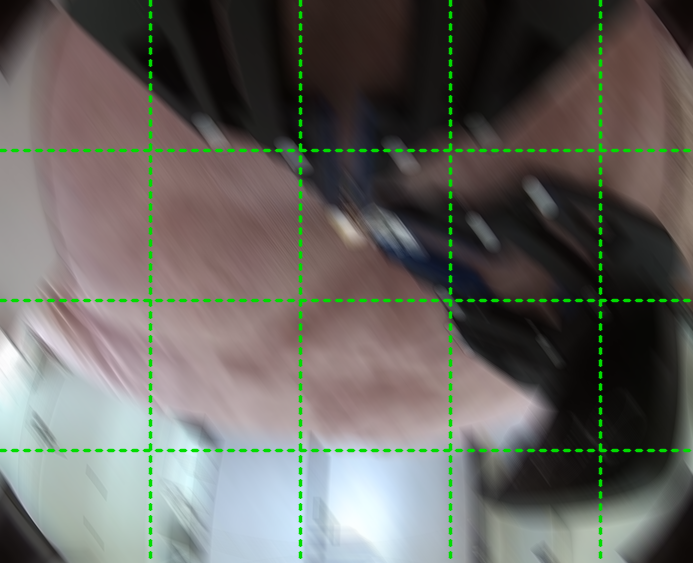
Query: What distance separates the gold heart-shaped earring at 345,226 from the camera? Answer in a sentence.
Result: The photo places the gold heart-shaped earring at 345,226 at a depth of 0.120 m.
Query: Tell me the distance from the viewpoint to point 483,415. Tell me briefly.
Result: The depth of point 483,415 is 0.269 m.
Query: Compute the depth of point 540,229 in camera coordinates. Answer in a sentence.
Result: The estimated depth of point 540,229 from the camera is 0.082 m.
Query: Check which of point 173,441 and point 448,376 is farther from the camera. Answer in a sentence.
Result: Measured from the camera, the farther of point 173,441 and point 448,376 is point 173,441.
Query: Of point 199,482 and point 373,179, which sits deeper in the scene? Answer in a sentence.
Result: Given point 199,482 and point 373,179, the farther one from the lens is point 199,482.
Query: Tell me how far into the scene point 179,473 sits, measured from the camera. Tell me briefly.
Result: The camera depth at point 179,473 is 0.955 m.
